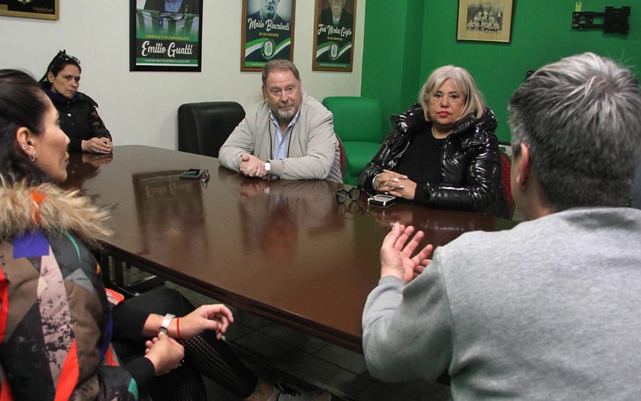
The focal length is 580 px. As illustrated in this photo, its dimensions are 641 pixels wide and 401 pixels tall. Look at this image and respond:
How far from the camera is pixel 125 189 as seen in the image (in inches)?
94.5

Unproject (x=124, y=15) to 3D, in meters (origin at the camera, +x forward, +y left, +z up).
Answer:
(4.04, 1.36, 1.28)

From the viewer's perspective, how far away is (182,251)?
5.52 feet

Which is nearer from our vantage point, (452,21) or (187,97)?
(187,97)

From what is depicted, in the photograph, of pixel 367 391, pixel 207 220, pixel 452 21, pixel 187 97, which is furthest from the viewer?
pixel 452 21

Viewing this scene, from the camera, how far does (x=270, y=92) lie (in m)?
3.00

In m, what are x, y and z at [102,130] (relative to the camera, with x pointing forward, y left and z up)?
(3.54, 1.33, 0.43)

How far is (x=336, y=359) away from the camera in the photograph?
2.63 metres

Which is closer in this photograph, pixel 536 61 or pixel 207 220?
pixel 207 220

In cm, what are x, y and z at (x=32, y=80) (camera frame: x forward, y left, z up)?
(131, 65, 27)

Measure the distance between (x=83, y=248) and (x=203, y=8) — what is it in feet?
12.1

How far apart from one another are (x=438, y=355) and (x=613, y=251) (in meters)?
0.31

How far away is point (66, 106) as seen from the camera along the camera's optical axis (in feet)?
11.5

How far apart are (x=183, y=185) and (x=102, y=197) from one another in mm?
375

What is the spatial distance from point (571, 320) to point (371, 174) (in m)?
1.77

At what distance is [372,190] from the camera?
247 centimetres

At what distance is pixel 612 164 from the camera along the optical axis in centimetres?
89

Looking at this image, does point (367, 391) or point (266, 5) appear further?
point (266, 5)

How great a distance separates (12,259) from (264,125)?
208 cm

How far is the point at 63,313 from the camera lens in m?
1.10

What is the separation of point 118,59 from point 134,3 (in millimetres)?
398

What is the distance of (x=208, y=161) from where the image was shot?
3096 millimetres

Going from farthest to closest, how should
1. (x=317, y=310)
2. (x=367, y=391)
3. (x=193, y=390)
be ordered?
1. (x=367, y=391)
2. (x=193, y=390)
3. (x=317, y=310)
